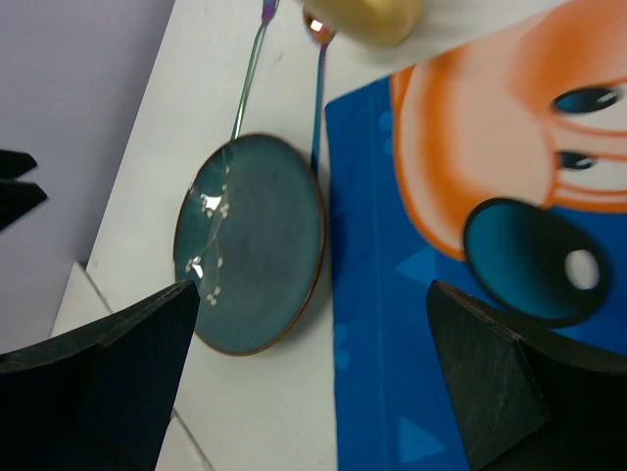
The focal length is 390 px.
The distance from the camera to the spot at pixel column 176, row 194 exceeds that to the spot at pixel column 606, row 395 by 17.6 inches.
